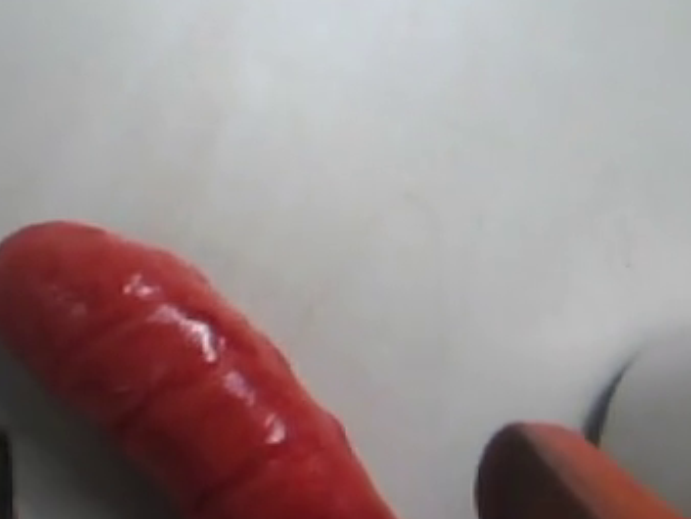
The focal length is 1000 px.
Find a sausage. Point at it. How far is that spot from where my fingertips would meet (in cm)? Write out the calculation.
Where the fingertips would meet: at (266, 497), depth ≈ 12.0 cm
Sausage: at (117, 323), depth ≈ 14.2 cm
Ahead = object depth - fingertip depth = 14.2 - 12.0 = 2.2 cm
Right of the fingertips ≈ -2.1 cm
Down from the fingertips ≈ -1.9 cm
Total distance = √(ahead² + right² + down²) = √(2.2² + (-2.1)² + (-1.9)²) = 3.6 cm
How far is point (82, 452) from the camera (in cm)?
15.8
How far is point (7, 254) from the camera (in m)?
0.15
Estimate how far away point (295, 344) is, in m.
0.17
